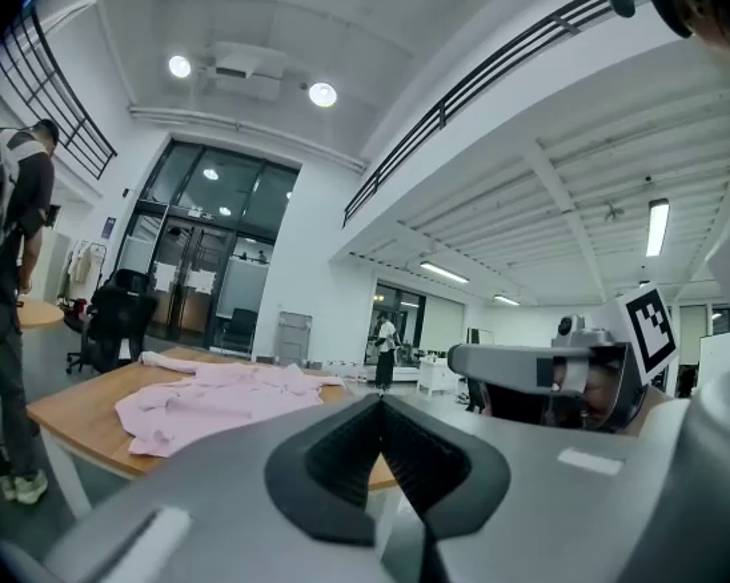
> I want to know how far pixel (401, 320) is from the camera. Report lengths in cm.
514.6
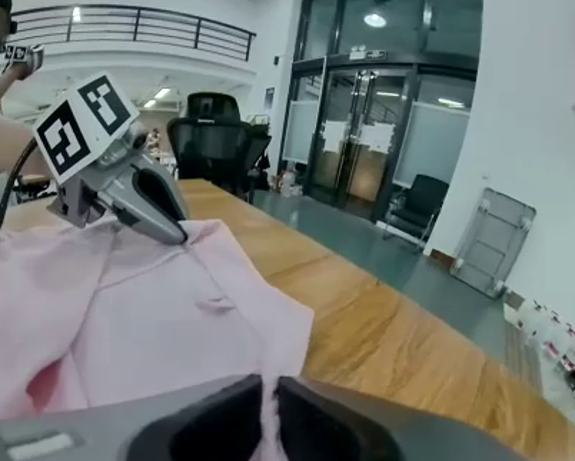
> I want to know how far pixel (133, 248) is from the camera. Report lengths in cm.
21.8
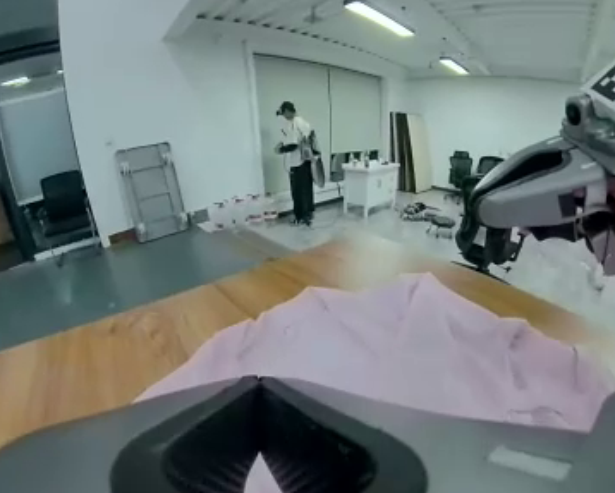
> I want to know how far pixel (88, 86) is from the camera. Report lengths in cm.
191.5
